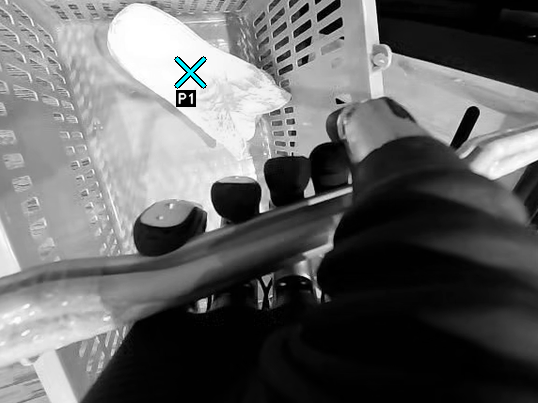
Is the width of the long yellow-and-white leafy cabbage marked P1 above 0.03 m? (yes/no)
yes
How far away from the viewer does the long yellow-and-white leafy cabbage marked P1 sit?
0.287 m
